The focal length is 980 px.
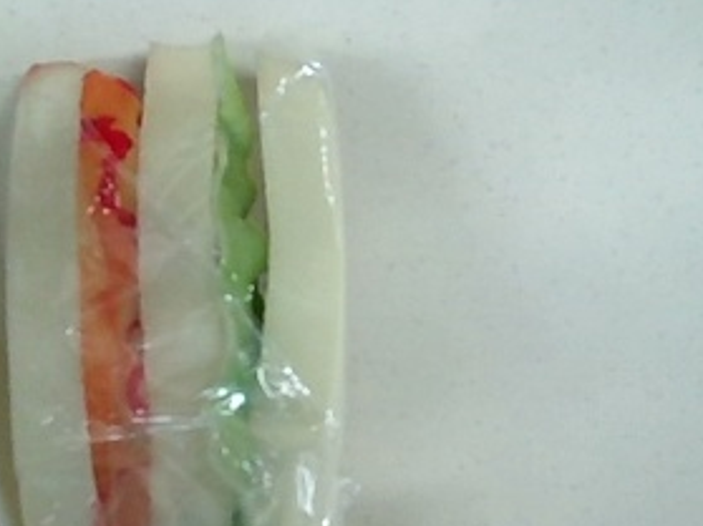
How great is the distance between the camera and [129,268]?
5.49 inches

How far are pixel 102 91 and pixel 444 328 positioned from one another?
78 millimetres

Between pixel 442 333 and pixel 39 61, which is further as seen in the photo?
pixel 442 333

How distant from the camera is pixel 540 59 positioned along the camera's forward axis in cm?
17.8

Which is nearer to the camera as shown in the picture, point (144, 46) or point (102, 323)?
point (102, 323)

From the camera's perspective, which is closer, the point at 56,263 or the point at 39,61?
the point at 56,263

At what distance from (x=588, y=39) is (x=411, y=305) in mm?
58

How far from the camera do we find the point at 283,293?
0.479 feet

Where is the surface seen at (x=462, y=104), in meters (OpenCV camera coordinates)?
(0.020, -0.028, 0.179)

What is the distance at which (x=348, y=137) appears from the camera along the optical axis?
6.99 inches

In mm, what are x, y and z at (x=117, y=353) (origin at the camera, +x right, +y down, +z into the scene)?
(-32, 13, 134)

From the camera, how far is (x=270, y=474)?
0.427ft

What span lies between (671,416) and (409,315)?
0.061 metres

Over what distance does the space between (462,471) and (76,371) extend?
0.309 feet

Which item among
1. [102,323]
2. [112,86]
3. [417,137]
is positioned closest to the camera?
[102,323]

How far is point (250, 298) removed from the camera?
14.6 centimetres

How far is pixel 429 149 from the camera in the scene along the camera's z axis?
0.180 metres

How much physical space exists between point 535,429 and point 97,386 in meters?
0.101

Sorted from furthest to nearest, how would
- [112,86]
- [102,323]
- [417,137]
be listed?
[417,137], [112,86], [102,323]

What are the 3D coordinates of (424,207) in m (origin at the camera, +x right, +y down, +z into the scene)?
(0.014, -0.010, 0.183)

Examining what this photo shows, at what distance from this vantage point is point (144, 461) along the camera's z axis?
0.413ft

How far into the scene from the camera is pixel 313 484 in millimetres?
133

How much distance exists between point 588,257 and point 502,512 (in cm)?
5.7
